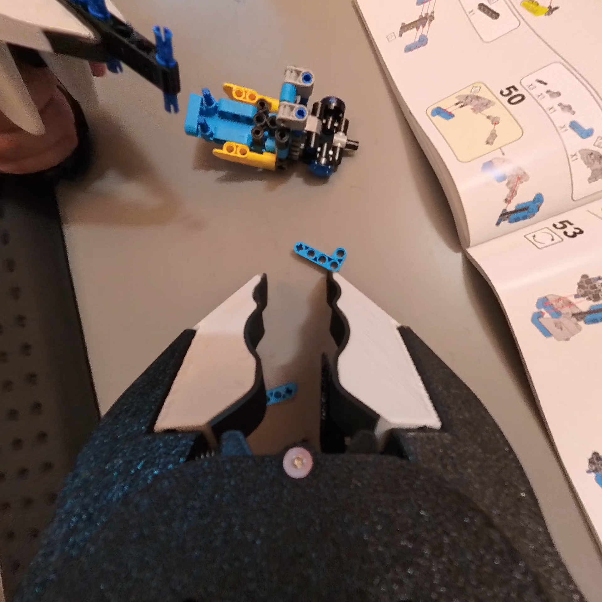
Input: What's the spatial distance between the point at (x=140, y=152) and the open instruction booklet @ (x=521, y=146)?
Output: 0.243 metres
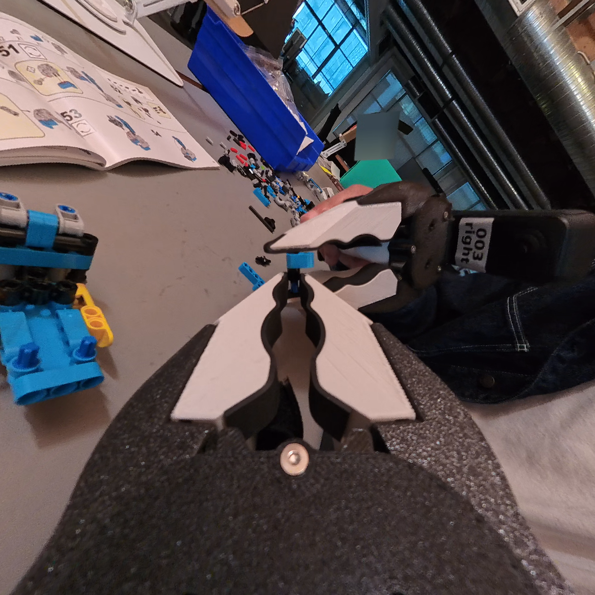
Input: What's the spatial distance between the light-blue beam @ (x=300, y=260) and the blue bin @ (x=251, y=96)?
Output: 0.527 metres
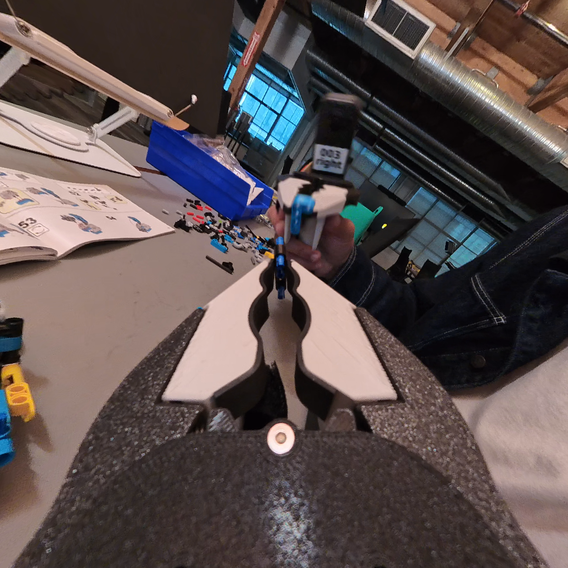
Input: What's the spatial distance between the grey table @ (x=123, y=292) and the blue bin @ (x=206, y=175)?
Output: 0.430 metres
